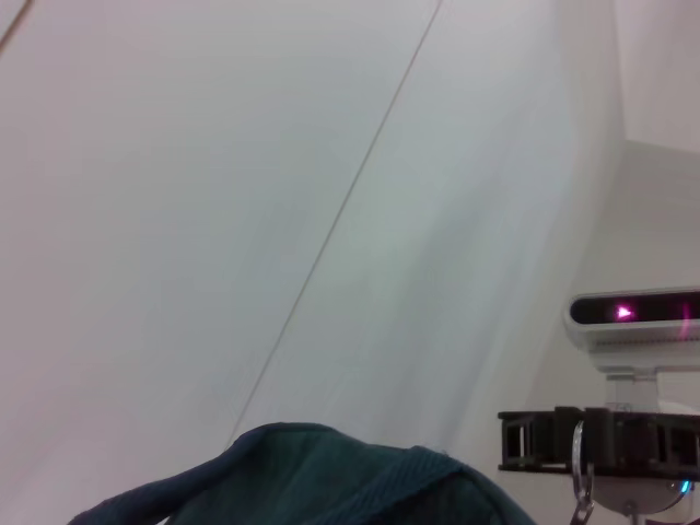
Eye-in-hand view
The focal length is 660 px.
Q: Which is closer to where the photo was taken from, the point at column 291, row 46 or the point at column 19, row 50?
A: The point at column 19, row 50
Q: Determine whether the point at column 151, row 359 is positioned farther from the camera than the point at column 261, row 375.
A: No
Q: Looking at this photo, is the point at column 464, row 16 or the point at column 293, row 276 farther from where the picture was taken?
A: The point at column 464, row 16
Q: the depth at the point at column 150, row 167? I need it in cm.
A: ~47.1 centimetres
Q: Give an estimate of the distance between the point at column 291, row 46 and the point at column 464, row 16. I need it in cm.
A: ~32.5 centimetres
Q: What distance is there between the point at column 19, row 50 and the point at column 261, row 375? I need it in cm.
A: ~36.7 centimetres
